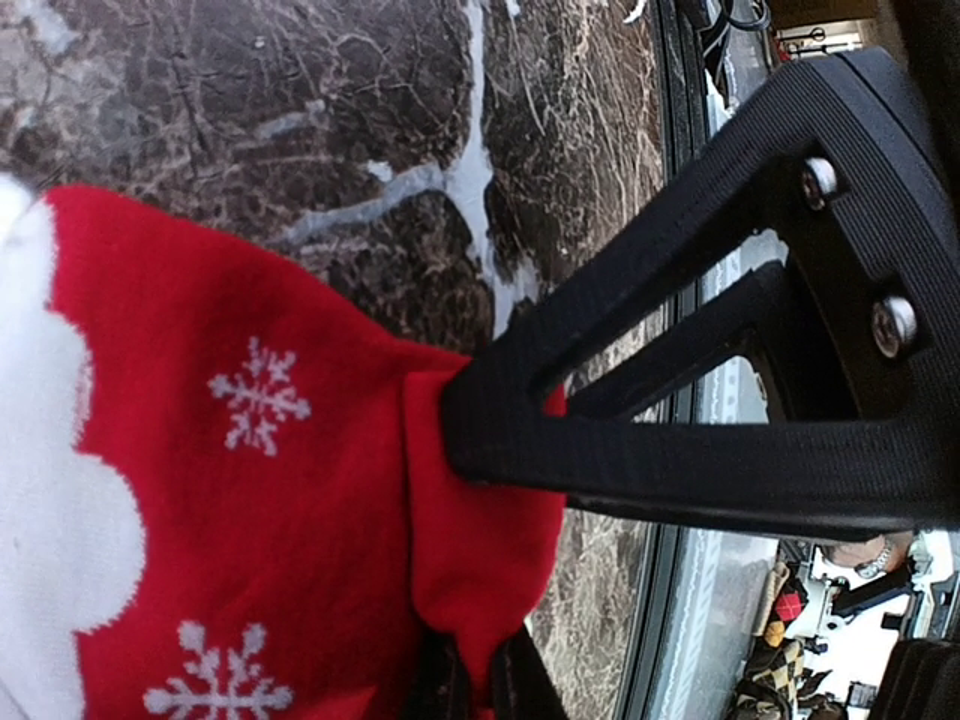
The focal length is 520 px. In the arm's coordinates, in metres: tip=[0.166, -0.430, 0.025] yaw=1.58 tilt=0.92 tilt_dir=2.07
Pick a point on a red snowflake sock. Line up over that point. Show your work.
Red snowflake sock: pixel (242, 525)
Spot straight below the gripper: (470, 631)
Offset right in the image: about -0.043 m
Offset up in the image: about 0.033 m
Image right, in the arm's axes = (cos(yaw), sin(yaw)) = (cos(1.58), sin(1.58)) = (-0.009, 1.000)
Image up, in the arm's axes = (-sin(yaw), cos(yaw)) = (-1.000, -0.009)
Move = offset right * image right + offset up * image up = -0.043 * (-0.009, 1.000) + 0.033 * (-1.000, -0.009) = (-0.033, -0.043) m
New position = tip + move = (0.166, -0.430) + (-0.033, -0.043) = (0.133, -0.473) m
Distance to move = sqrt((-0.033)^2 + (-0.043)^2) = 0.054 m
Lined up to begin with (within 0.02 m)? 0.054 >= 0.02, so no
